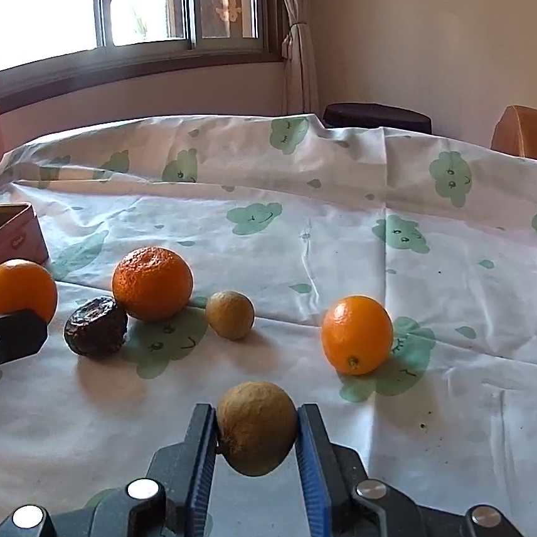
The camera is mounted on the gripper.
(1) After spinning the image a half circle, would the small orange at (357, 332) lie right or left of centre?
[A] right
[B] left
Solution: B
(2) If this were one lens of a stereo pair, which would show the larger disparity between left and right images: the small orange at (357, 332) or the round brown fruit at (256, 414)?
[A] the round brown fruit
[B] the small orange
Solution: A
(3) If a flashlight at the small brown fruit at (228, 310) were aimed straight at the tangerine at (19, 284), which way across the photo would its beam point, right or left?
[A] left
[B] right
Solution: A
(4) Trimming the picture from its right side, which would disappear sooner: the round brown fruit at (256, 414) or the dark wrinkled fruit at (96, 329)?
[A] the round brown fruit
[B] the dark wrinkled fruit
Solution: A
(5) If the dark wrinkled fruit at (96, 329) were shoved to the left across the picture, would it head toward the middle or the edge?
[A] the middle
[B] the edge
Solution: B
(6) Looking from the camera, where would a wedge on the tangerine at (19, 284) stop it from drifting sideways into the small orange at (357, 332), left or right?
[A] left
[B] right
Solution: B
